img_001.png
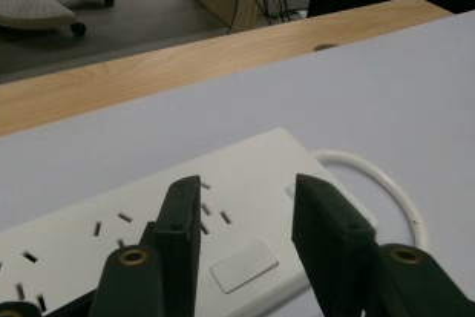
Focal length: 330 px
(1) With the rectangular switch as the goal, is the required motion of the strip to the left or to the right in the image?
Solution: right
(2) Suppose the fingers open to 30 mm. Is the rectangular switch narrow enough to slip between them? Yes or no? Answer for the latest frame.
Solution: yes
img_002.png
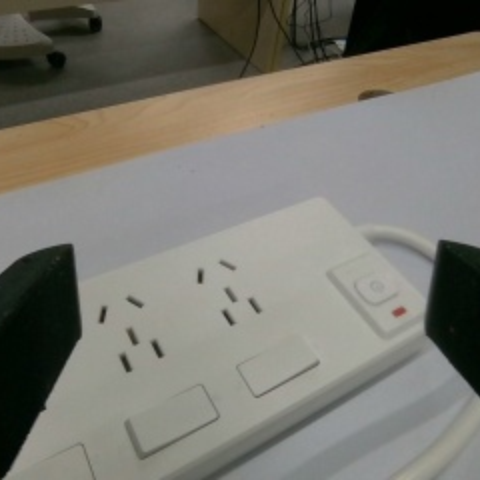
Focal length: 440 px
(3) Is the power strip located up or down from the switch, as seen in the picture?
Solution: up
